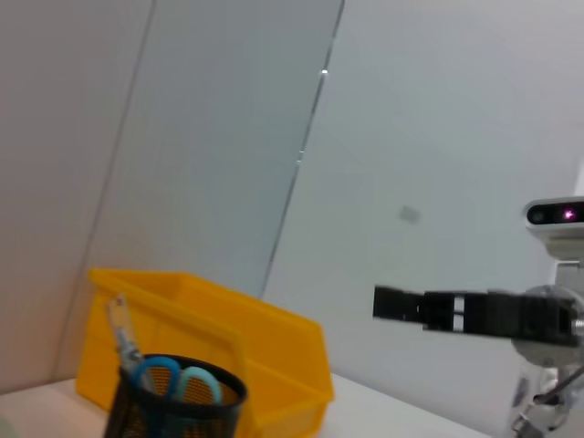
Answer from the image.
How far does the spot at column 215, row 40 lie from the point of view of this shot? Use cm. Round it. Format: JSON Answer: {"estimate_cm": 65}
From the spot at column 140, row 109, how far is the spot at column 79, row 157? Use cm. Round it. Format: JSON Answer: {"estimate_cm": 9}
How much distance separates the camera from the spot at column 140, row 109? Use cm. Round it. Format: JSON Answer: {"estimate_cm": 57}
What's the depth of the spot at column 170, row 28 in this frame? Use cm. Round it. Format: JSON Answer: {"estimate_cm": 57}
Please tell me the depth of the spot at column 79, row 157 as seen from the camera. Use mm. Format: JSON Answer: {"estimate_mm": 513}
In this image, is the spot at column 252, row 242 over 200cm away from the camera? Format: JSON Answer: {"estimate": false}
